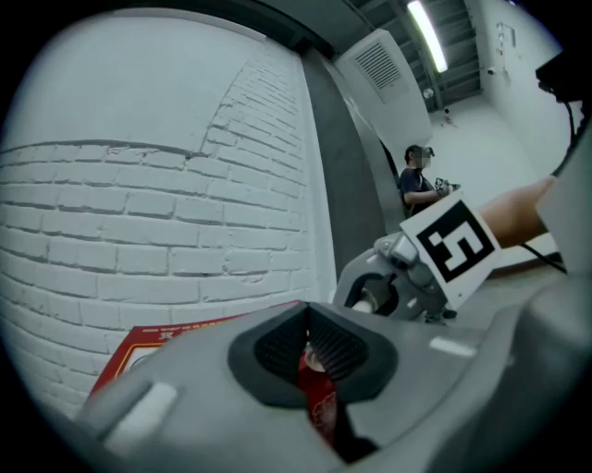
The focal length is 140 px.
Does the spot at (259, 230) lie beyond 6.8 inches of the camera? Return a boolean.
True
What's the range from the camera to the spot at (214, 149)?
Roughly 330 millimetres
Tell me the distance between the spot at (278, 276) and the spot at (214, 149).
Roughly 421 millimetres
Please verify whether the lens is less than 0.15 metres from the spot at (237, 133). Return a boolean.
False
